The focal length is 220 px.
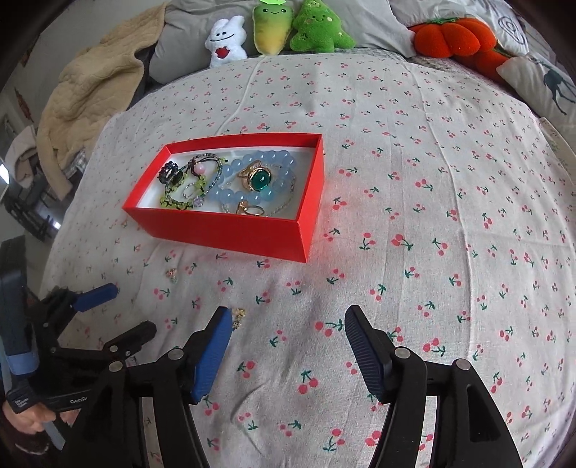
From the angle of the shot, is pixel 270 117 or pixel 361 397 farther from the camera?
pixel 270 117

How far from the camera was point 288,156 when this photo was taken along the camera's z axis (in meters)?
0.170

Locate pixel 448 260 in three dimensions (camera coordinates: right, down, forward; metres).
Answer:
(0.129, 0.005, 0.147)

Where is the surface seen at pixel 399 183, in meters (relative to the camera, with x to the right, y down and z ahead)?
(0.107, -0.069, 0.190)

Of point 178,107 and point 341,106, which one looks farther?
point 178,107

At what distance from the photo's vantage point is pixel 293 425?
0.113 metres

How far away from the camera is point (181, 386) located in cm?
5.9

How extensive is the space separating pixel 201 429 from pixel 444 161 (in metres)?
0.345

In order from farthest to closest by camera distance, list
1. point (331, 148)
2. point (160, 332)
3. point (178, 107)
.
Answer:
point (178, 107) → point (331, 148) → point (160, 332)

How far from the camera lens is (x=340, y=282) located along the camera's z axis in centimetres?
15.7

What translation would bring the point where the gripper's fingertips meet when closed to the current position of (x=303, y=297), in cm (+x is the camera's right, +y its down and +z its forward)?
(0.9, -0.4, 2.9)

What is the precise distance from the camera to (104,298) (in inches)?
6.91

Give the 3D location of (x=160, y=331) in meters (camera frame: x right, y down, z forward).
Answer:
(-0.115, 0.070, 0.166)

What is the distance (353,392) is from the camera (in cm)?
12.2

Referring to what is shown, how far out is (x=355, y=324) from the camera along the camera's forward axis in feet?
0.320

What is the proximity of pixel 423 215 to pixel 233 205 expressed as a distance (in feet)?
0.536

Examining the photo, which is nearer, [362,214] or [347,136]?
[362,214]

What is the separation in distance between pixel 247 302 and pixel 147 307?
0.107 m

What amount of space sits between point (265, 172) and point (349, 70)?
0.296 meters

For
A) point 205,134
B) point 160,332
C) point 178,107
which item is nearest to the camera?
point 160,332

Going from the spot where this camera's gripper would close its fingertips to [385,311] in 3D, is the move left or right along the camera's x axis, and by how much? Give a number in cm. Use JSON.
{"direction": "right", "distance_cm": 6.6}

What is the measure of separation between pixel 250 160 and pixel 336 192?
0.278 ft

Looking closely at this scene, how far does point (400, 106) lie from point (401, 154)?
12.9 cm

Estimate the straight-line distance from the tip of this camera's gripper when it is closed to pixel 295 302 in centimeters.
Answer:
3.0

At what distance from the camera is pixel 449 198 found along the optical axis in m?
0.172

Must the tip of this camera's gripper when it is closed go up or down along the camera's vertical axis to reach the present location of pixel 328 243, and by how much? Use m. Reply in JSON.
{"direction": "up", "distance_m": 0.044}

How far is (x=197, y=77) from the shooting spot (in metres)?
0.348
